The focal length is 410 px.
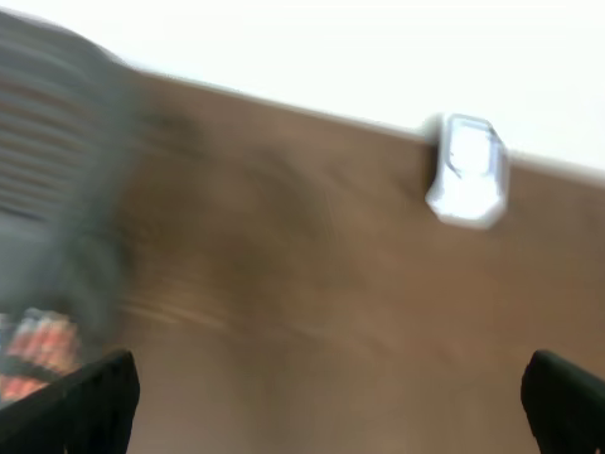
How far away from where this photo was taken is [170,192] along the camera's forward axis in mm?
537

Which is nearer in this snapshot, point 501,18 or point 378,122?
point 501,18

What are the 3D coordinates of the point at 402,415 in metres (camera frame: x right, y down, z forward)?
(0.115, 0.215, 0.459)

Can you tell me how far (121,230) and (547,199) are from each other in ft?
2.136

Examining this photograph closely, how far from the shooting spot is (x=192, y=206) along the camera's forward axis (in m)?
0.532

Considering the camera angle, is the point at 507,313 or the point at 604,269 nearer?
the point at 507,313

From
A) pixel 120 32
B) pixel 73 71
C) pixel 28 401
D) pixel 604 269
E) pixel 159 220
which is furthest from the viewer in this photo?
pixel 604 269

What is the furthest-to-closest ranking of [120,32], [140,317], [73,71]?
[120,32]
[140,317]
[73,71]

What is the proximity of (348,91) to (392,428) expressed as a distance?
45.4cm

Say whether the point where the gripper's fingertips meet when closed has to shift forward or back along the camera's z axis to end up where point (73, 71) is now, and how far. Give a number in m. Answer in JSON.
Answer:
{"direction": "forward", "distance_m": 0.156}

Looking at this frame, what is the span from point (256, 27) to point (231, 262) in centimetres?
30.5

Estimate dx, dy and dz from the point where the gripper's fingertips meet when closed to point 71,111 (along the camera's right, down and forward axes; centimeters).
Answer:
(-16.0, -11.1, 18.7)

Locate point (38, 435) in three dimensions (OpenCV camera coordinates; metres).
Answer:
(-0.042, 0.033, 0.067)

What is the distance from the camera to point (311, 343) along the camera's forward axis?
0.478m

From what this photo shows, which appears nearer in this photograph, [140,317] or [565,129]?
[140,317]

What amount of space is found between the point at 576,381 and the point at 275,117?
0.593 meters

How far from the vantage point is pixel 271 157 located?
59.1 centimetres

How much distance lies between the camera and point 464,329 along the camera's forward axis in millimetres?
523

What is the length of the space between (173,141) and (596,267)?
0.668 metres

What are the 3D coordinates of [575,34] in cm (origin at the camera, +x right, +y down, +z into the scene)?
(34.0, -24.0, 48.7)

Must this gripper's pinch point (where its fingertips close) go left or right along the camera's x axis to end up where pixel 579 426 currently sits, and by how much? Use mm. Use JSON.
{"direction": "right", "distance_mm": 47}

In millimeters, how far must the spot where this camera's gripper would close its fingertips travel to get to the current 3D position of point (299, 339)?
396

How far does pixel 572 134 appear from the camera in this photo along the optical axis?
2.054 feet

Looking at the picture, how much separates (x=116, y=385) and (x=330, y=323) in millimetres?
419

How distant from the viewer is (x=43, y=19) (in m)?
0.560

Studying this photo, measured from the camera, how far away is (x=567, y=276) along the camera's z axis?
59.6 centimetres

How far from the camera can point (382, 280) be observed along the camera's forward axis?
1.749ft
